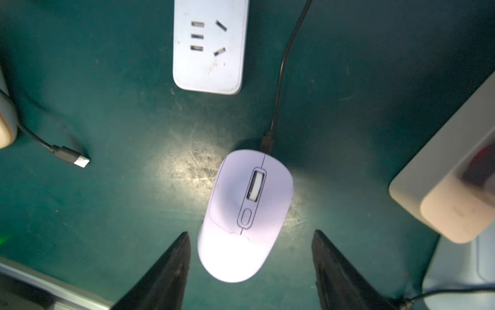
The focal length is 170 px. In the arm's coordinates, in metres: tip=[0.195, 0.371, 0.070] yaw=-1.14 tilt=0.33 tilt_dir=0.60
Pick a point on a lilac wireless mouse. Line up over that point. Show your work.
Lilac wireless mouse: at (247, 214)
Spot straight below the gripper: (256, 231)
Gap right in the image ≈ -0.006 m
Gap up in the image ≈ 0.009 m
Image right, in the arm's axes = (cos(yaw), sin(yaw)) = (cos(-1.14), sin(-1.14)) = (0.418, -0.909)
Image up, in the arm's axes = (-sin(yaw), cos(yaw)) = (0.909, 0.418)
Move = gap right × image right + gap up × image up = -0.006 × (0.418, -0.909) + 0.009 × (0.909, 0.418) = (0.006, 0.009) m
Goal = tip + move = (0.195, 0.371) + (0.006, 0.009) = (0.201, 0.380) m
Length of the move = √(0.006² + 0.009²) = 0.011 m
Lined up before the move (within 0.02 m)? 0.011 < 0.02, so yes
